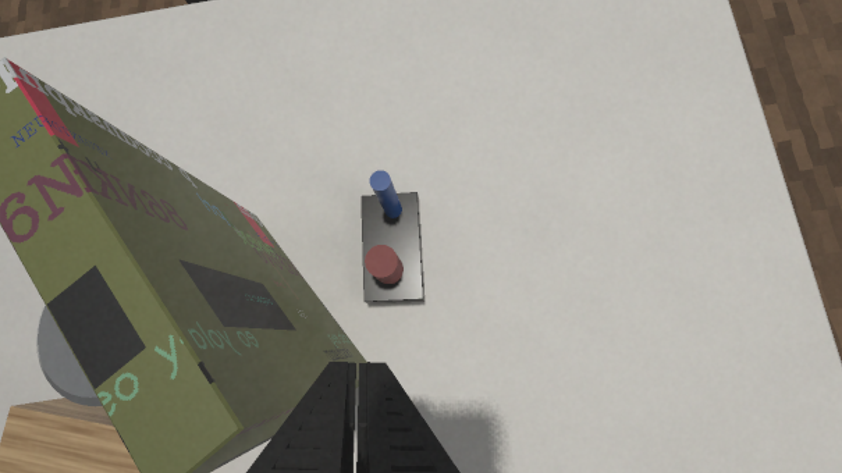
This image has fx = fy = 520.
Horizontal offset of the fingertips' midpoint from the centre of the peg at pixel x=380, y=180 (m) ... 0.09 metres
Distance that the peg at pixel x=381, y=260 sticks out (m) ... 0.04 metres
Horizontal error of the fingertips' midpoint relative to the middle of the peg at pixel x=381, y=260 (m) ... 0.06 metres
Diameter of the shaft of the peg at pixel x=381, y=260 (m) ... 0.02 metres
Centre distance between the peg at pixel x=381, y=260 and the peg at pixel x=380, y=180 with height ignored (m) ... 0.04 metres
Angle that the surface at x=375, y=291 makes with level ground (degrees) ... 0°
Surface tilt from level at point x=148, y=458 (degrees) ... 0°
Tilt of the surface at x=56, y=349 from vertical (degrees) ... 90°
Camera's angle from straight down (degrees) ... 11°
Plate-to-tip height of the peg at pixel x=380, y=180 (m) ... 0.06 metres
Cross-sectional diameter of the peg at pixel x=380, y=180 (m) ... 0.01 metres
